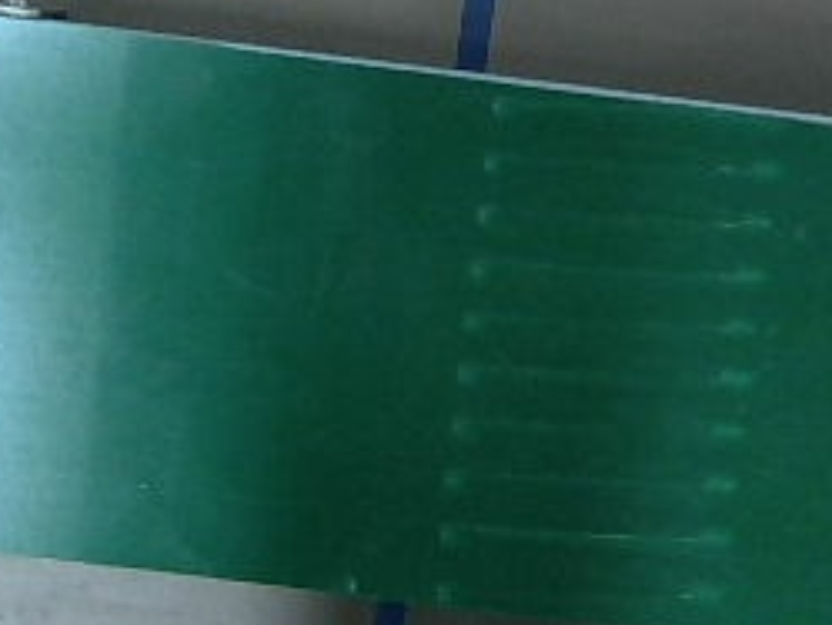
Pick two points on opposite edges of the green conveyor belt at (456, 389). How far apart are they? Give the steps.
Physical size ≈ 14.6 cm
Opposite edges: (431, 604), (492, 83)
Apparent size = √((492 − 431)² + (604 − 83)²) = 525 px
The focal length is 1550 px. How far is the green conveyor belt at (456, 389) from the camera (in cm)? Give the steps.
Depth = focal length × physical size ÷ apparent size = 1550 × 14.6 ÷ 525 = 43.1 cm
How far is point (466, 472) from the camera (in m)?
0.431
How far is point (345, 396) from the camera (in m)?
0.431
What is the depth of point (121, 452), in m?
0.432
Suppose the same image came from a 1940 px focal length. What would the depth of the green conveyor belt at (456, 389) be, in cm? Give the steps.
Depth = focal length × physical size ÷ apparent size = 1940 × 14.6 ÷ 525 = 54.0 cm
